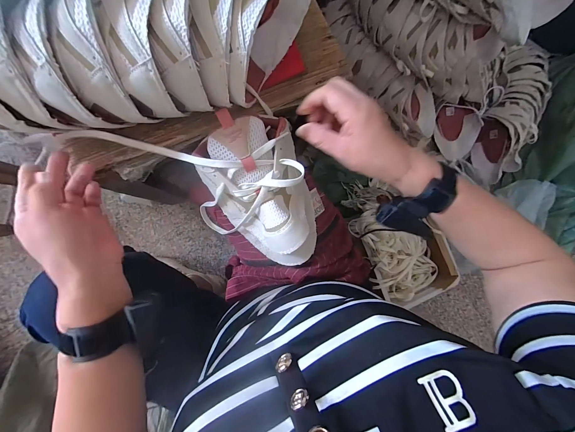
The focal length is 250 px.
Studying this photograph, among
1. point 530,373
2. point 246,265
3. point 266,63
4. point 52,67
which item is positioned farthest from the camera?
point 246,265

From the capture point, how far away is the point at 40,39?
0.692 ft

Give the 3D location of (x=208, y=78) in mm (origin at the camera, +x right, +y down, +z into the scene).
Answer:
(-82, -143, 262)

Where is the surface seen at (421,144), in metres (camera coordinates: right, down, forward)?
(0.441, -0.235, 0.829)

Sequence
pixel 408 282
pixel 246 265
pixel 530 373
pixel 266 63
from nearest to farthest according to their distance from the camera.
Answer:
pixel 530 373, pixel 266 63, pixel 246 265, pixel 408 282

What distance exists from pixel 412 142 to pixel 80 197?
87.0 centimetres

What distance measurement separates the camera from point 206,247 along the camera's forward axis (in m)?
0.81

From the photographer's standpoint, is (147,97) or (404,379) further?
(147,97)

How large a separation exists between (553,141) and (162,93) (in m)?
1.22

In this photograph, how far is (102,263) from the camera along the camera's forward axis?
0.26 metres

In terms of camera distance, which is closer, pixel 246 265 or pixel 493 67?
pixel 246 265

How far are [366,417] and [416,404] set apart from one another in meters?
0.04

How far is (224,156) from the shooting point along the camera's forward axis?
32.3cm

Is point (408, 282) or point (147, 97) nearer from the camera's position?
point (147, 97)

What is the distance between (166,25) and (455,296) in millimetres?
1102

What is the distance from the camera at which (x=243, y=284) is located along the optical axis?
40.7 cm

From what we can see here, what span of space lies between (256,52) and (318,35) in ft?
0.36

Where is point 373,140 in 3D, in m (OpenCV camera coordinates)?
(0.093, -0.081, 0.270)

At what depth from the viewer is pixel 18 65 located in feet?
0.73

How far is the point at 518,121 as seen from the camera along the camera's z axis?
747 mm

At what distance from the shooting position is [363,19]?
1.871ft

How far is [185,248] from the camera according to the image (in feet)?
2.63

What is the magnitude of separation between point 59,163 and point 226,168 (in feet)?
0.65
